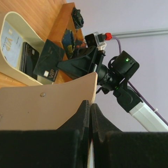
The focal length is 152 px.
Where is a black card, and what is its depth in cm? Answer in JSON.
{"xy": [49, 61], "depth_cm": 33.8}
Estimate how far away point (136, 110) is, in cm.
45.4
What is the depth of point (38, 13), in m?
0.414
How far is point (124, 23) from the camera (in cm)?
84.6
